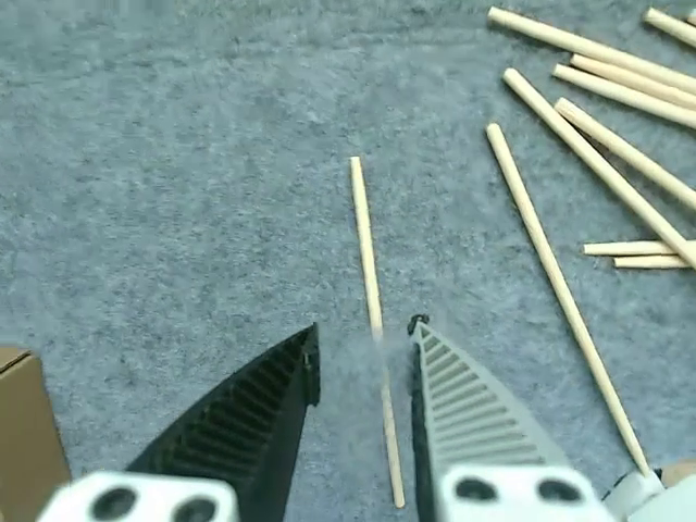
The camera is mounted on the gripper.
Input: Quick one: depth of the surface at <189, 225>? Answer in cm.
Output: 24.1 centimeters.
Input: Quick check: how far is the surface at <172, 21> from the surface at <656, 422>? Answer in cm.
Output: 29.0 centimeters.
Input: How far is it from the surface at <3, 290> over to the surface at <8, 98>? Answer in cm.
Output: 10.3 centimeters.
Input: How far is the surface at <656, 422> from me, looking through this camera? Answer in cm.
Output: 23.7 centimeters.
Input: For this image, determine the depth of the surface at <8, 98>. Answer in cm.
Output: 23.5 centimeters.
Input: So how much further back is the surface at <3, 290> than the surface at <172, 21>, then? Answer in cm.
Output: 5.5 centimeters.
